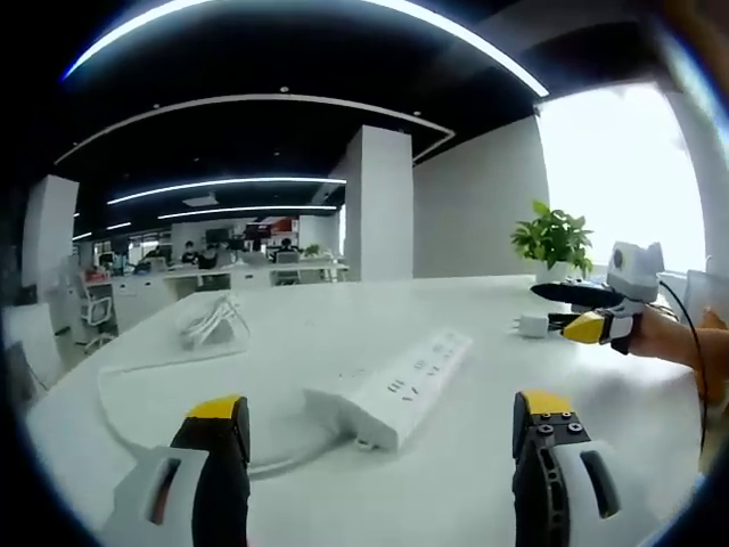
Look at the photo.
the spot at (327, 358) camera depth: 0.296 metres
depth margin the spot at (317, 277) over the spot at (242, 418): 4.149 metres
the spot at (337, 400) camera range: 0.162 metres
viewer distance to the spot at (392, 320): 0.471 metres
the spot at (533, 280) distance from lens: 1.091 metres
